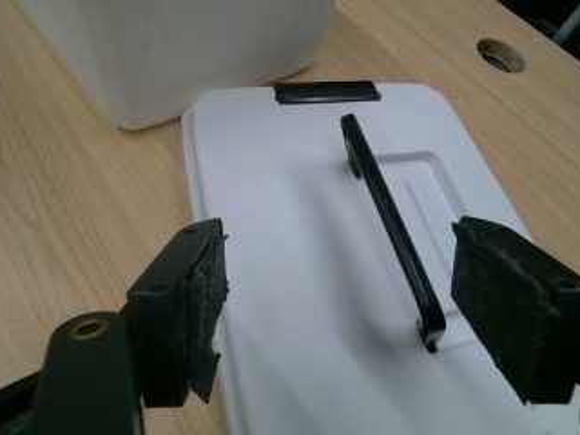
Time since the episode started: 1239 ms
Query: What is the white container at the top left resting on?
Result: The wood-grain tabletop
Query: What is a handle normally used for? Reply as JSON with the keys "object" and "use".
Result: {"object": "handle", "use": "gripping something to lift, pull or carry it"}
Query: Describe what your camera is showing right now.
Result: Two dark gripper fingers are held over a flat white plastic panel with black fittings, which lies on a light wood-grain table beside part of a white container.
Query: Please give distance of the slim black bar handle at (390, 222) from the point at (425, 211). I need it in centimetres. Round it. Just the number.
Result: 7
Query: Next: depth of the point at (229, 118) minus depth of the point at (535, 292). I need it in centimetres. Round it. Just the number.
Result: 15
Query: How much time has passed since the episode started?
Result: 1239 ms
